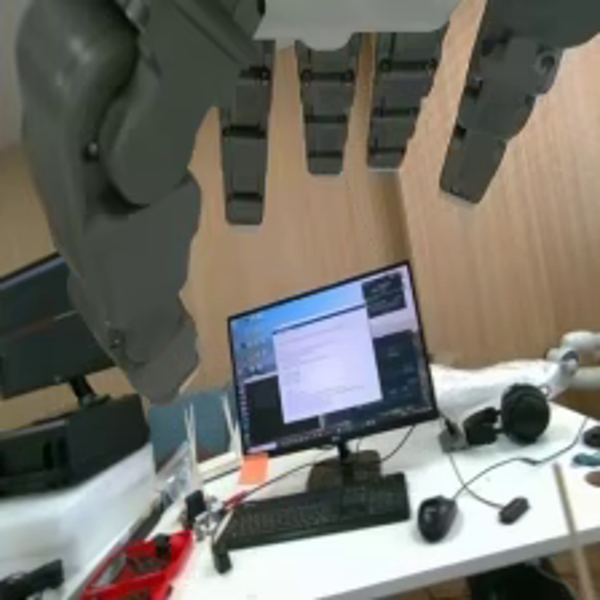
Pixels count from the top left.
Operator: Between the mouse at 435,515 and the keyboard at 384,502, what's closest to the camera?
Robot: mouse
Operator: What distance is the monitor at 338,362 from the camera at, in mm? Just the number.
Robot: 1010
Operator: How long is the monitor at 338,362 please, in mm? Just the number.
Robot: 522
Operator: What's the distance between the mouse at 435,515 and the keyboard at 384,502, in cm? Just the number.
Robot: 13.7
